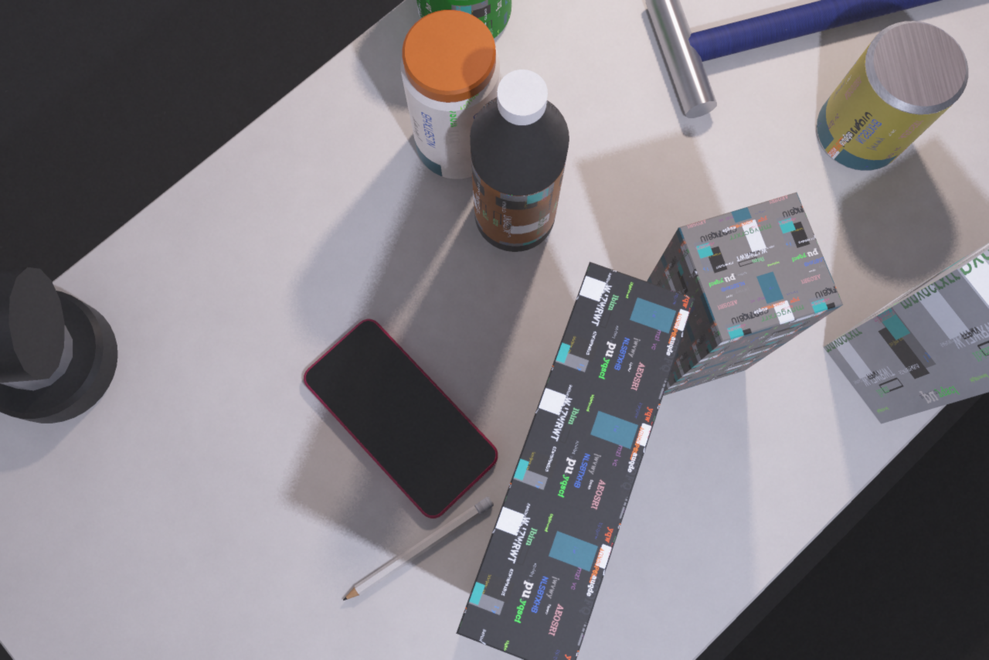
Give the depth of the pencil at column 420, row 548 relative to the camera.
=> About 0.670 metres.
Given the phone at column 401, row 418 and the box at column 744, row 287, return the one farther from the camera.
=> The phone.
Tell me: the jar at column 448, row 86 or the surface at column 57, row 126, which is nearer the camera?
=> The jar at column 448, row 86.
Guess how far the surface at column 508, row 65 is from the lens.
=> About 0.768 metres.
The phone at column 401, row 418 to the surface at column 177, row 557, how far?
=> About 0.196 metres.
